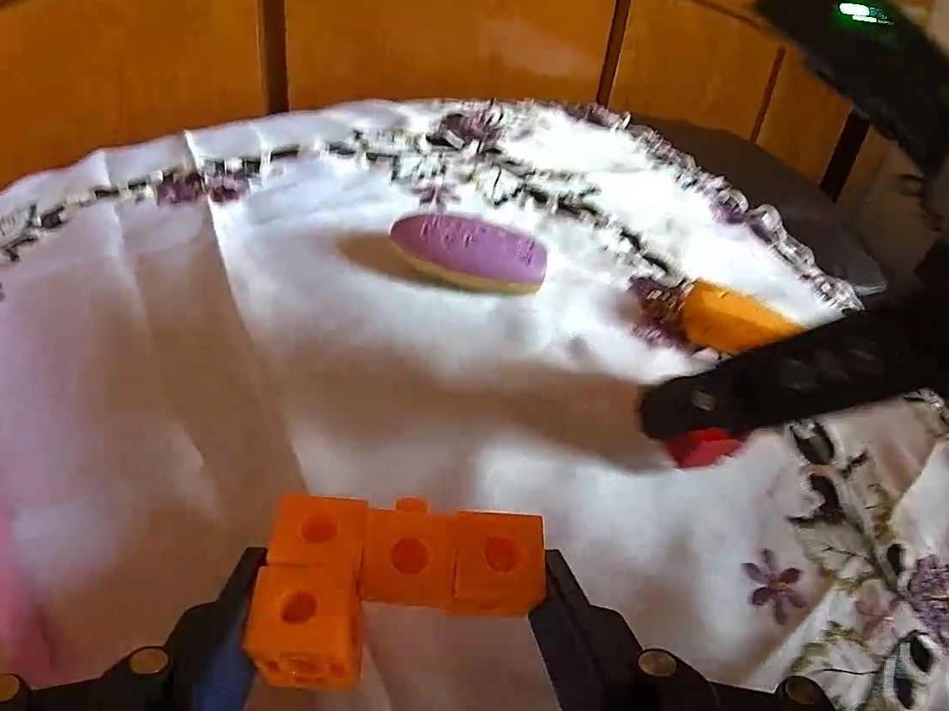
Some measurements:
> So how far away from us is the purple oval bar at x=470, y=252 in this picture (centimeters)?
About 22.0 cm.
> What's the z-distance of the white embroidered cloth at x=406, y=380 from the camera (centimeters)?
Approximately 19.6 cm.
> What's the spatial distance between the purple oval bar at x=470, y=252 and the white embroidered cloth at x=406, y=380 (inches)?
2.7 in or so.
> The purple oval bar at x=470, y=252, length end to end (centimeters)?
close to 7.2 cm
